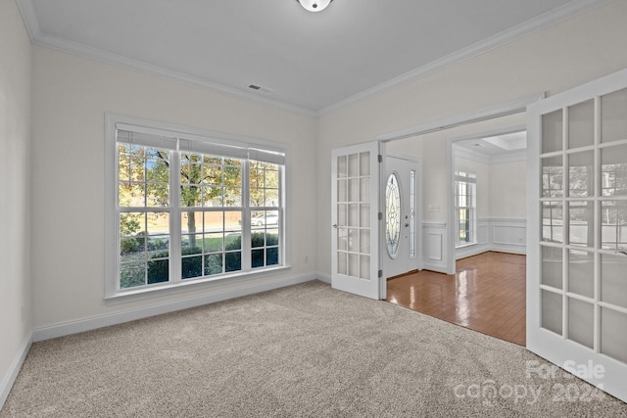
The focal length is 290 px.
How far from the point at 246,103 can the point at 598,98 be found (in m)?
3.73

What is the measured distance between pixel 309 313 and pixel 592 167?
114 inches

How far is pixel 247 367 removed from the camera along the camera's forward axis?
2285 mm

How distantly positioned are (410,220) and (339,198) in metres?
1.76

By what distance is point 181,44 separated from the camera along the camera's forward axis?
2.92 meters

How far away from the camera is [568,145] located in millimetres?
2260

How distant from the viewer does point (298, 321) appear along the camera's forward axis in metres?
3.20

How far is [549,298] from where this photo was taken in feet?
7.89

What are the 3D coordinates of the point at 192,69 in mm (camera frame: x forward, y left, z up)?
(3426, 1421, 1645)

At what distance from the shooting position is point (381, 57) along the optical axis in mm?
3191

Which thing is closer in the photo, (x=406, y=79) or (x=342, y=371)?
(x=342, y=371)

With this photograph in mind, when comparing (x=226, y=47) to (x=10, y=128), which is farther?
(x=226, y=47)

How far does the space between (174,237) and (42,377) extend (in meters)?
1.72

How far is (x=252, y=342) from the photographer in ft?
8.91

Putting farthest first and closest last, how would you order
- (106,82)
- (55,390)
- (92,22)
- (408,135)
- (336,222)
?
(336,222) → (408,135) → (106,82) → (92,22) → (55,390)

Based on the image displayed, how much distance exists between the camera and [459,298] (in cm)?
402

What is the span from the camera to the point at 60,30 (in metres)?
2.66

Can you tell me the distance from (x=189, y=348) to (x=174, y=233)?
1506 mm

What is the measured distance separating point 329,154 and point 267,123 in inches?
43.4

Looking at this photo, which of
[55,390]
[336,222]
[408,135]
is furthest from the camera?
[336,222]

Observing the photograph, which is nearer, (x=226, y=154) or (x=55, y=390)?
(x=55, y=390)

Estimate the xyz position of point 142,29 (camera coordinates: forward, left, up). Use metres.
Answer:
(2.68, 1.57, 1.65)

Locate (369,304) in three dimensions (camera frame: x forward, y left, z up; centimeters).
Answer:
(374, -72, -123)
